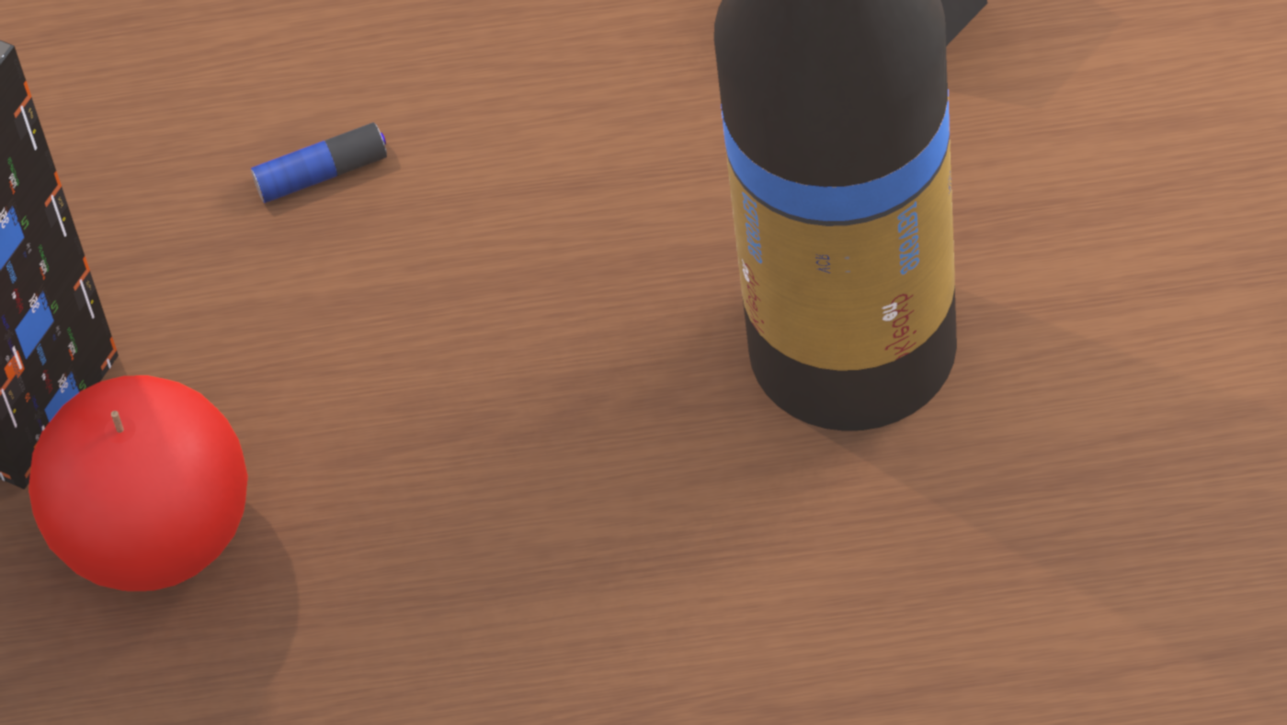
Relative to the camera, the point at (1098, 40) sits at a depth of 1.6m.
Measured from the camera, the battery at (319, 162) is 1.6m away.
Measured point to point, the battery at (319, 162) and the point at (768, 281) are 0.2m apart.
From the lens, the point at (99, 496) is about 1.5m away.
